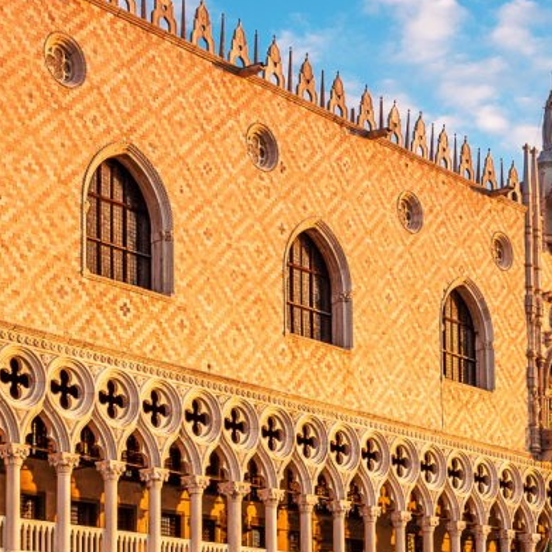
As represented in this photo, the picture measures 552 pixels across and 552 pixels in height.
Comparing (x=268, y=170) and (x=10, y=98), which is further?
(x=268, y=170)

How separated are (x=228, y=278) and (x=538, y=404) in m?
9.44

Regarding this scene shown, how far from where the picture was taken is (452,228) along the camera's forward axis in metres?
30.5

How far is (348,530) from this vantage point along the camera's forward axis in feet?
98.8

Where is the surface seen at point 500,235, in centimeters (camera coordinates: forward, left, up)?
(3185, -435, 80)

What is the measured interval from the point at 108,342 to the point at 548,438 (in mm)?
12137

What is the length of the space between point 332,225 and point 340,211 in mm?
431

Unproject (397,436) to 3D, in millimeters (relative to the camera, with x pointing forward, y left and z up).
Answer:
(27905, -2059, -2736)

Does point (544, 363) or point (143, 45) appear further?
point (544, 363)

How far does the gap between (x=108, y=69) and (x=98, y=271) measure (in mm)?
2945

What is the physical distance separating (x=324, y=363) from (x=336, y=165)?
3512 millimetres

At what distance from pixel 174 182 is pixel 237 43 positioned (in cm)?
322

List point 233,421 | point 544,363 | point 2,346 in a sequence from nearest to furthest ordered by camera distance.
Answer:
1. point 2,346
2. point 233,421
3. point 544,363

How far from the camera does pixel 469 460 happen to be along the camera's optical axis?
97.3 feet

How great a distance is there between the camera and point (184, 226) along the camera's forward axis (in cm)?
2425

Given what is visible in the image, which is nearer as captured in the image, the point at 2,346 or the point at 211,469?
the point at 2,346

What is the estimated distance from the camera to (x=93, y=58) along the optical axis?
23074mm

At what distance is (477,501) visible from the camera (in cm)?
2975

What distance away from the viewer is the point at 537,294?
32.4 meters

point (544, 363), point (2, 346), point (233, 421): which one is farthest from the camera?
point (544, 363)

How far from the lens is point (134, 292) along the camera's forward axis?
23.1 m

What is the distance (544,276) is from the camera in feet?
108

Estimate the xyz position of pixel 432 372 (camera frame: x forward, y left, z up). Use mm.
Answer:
(29112, -2774, -1701)
